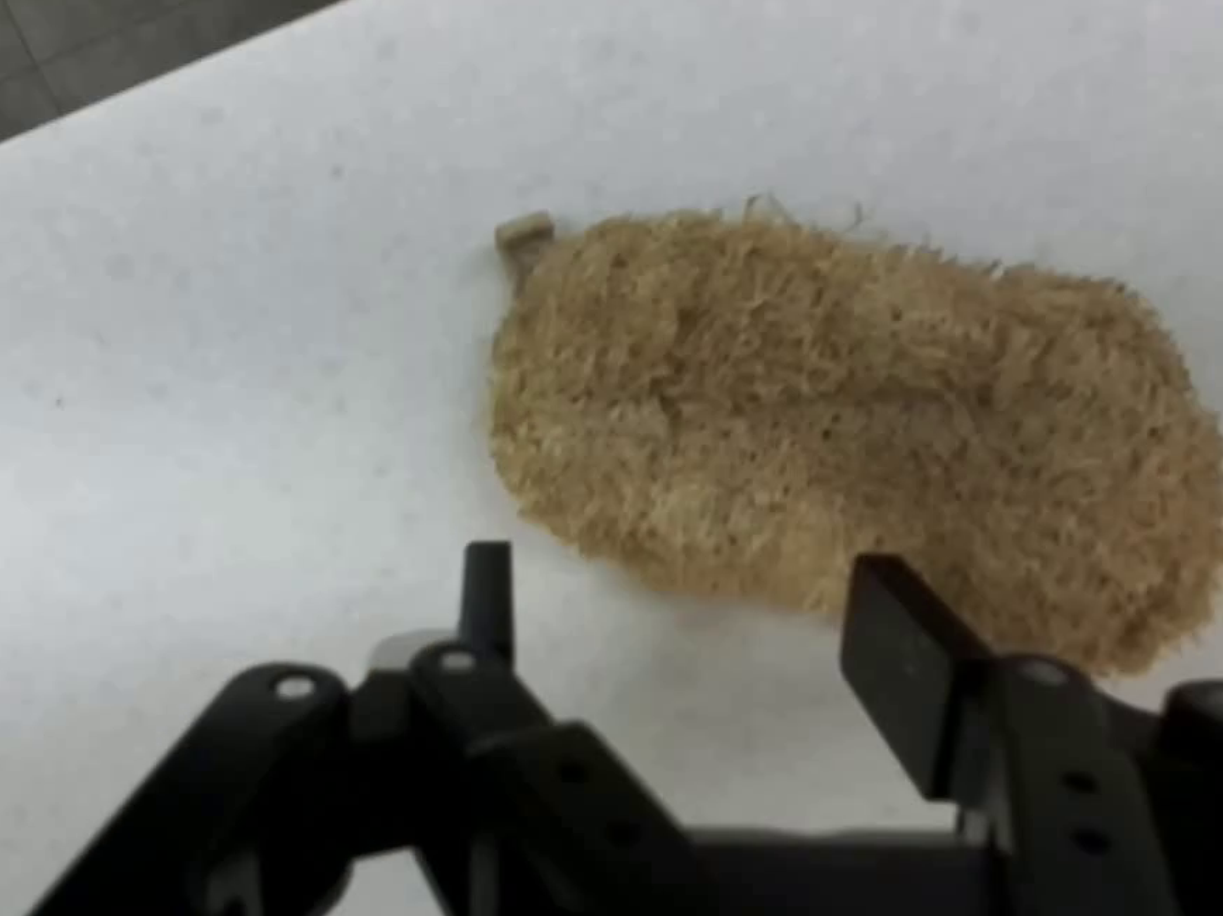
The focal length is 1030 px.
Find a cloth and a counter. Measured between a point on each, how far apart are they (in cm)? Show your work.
Cloth: pixel (832, 420), depth ≈ 18.0 cm
Counter: pixel (156, 363), depth ≈ 20.8 cm
Difference in the image plane ≈ 12.8 cm
Depth difference = 20.8 - 18.0 = 2.8 cm
Total distance = √(difference in the image plane² + depth difference²) = √(12.8² + 2.8²) = 13.1 cm
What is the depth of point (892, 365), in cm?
17.6
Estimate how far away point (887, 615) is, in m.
0.15
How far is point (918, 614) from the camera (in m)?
0.14
